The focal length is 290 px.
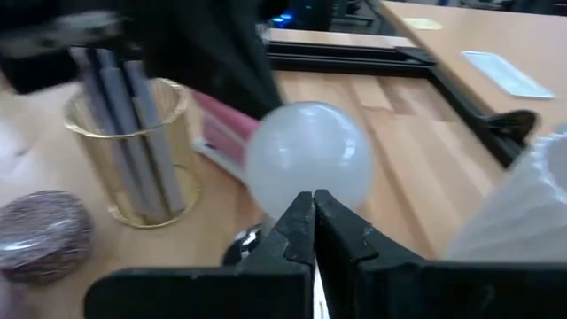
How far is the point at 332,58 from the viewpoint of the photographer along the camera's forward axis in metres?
0.473

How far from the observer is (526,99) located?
0.475 metres

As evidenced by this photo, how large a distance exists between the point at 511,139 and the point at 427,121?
0.332 ft

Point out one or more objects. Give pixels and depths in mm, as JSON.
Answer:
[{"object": "gold pen holder", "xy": [142, 151], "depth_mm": 197}, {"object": "globe", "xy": [308, 159], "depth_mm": 130}]

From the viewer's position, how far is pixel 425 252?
0.246m

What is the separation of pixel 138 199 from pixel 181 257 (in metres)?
0.057

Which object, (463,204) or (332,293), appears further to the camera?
(463,204)

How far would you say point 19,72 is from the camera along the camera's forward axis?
0.124m

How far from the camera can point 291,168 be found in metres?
0.129

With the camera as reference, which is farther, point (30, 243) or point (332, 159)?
point (30, 243)

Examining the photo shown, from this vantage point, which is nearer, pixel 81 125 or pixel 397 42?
pixel 81 125

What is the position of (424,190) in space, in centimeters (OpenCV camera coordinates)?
(14.7, 3.4, 29.9)

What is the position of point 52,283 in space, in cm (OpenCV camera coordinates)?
(-16.5, 8.9, 20.1)

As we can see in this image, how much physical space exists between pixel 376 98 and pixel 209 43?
13.42 inches

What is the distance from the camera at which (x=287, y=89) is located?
421 millimetres

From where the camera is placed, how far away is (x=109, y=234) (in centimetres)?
23.3

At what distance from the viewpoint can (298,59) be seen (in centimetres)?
45.7

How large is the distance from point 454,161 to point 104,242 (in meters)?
0.367
